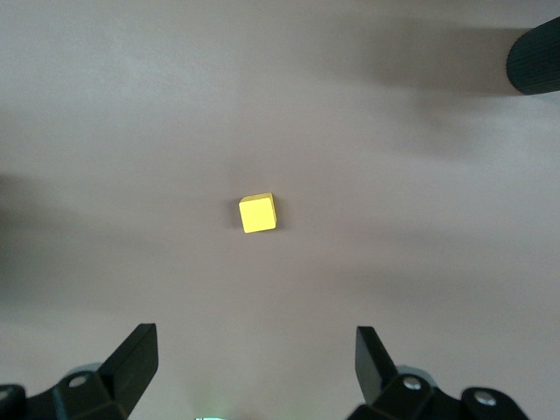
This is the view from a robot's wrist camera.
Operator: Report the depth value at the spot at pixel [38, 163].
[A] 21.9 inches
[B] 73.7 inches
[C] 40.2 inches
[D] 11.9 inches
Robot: A
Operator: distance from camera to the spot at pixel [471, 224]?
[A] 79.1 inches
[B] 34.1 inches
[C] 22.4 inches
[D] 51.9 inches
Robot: C
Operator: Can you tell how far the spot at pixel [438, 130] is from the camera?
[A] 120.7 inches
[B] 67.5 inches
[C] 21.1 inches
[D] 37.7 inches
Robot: C
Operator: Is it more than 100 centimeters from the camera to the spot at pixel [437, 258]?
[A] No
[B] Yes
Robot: A
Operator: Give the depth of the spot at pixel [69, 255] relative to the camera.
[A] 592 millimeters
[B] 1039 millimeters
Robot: A
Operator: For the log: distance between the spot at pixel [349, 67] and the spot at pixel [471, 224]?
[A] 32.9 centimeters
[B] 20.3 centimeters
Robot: A
